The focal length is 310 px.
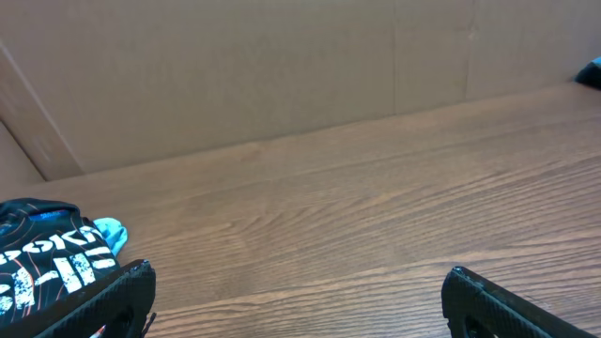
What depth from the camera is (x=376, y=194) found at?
401mm

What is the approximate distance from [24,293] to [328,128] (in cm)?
49.7

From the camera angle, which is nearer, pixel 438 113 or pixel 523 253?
pixel 523 253

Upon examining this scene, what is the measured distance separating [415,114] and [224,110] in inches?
14.69

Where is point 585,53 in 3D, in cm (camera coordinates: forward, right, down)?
(59.2, 55.7, -22.9)

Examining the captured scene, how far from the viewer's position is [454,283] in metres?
0.090

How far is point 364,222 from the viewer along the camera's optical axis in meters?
0.360

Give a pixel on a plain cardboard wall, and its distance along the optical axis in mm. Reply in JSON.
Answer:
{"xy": [236, 75], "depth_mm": 554}

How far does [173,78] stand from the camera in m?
0.546

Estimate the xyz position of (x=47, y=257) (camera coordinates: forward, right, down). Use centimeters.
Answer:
(30.0, -25.2, 8.7)

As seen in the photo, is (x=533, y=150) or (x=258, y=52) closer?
(x=533, y=150)

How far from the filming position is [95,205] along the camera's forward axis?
19.86 inches

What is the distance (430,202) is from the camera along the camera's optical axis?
37.0 cm

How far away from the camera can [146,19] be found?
49.5cm

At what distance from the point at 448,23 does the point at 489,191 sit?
338 mm

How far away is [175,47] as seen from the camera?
52.0 centimetres

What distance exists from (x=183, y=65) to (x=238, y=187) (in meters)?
0.248

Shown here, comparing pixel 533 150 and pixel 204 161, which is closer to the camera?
pixel 533 150
